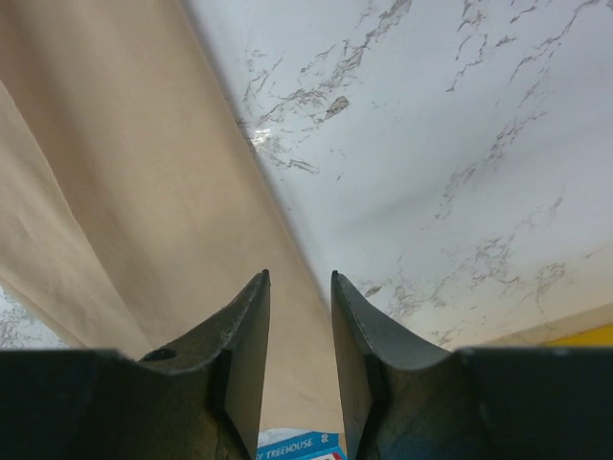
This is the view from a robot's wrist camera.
Prompt: what's the real distance the point at column 276, row 393 to the point at column 302, row 333
Reply in plain English.
Response: I'd say 6.9 centimetres.

Prompt: Please give distance of the point at column 299, row 253 from the point at column 257, row 200. Reply in plain English.
Response: approx 4.6 centimetres

Prompt: The point at column 403, row 36 is how far from the camera? Reply in plain English.
Response: It's about 19.3 centimetres away.

Prompt: Please report the distance between the lens and the point at column 276, row 393. Reply in plain English.
Response: 31.2 centimetres.

Prompt: How far is the point at column 62, row 342 located from the point at column 29, row 260? Reply in plain English.
Response: It comes to 7.6 centimetres.

Prompt: which one closer to camera, the point at column 299, row 253 or the point at column 62, row 342? Reply in plain English.
Response: The point at column 299, row 253 sits closer.

Prompt: Is it the point at column 257, row 200 or the point at column 302, row 333 that's closer to the camera? Reply in plain English.
Response: That's the point at column 257, row 200.

